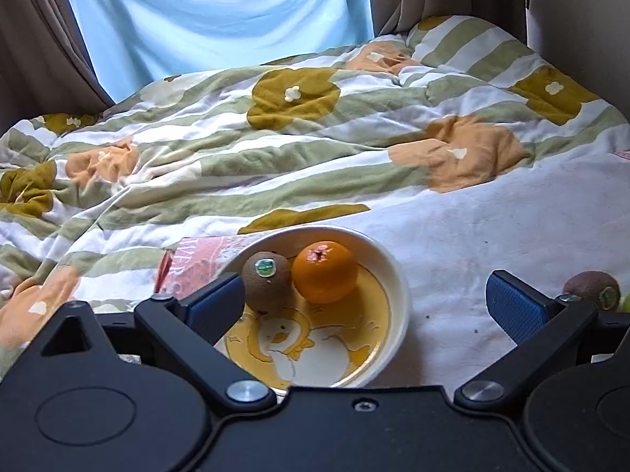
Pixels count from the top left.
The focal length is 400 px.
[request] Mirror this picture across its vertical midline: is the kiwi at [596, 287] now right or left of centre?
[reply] left
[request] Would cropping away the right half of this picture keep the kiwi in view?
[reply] no
